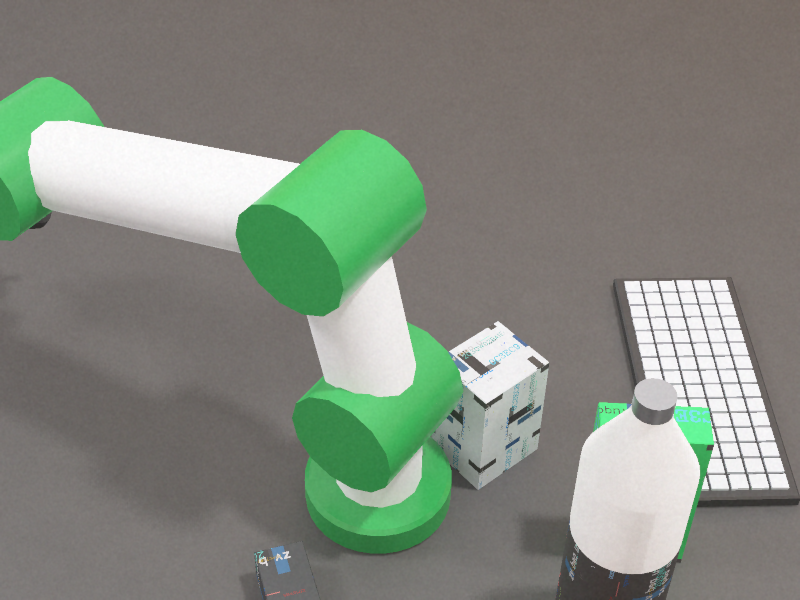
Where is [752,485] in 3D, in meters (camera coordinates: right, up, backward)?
(0.331, -0.174, -1.232)

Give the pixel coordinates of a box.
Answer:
[494,405]

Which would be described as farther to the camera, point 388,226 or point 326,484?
point 326,484

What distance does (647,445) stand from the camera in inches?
36.55

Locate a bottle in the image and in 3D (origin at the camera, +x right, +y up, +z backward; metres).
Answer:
(630, 503), at (0.165, -0.146, -0.943)

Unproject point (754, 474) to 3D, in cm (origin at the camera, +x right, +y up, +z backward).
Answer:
(33.5, -16.5, -124.2)

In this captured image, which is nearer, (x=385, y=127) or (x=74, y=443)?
(x=74, y=443)

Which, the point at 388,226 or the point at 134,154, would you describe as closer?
the point at 388,226

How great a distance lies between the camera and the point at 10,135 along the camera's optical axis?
1.11 meters

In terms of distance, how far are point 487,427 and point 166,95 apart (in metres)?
0.74

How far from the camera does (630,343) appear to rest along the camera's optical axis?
4.483 ft

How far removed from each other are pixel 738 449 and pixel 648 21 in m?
0.78

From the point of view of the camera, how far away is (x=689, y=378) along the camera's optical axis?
1328mm

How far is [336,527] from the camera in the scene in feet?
3.86

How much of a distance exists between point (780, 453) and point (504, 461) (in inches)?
10.53

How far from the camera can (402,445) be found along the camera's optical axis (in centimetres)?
109.8

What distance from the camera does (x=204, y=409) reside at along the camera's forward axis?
1.31 m

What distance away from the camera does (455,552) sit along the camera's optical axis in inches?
47.02

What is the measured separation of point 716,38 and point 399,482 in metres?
0.93
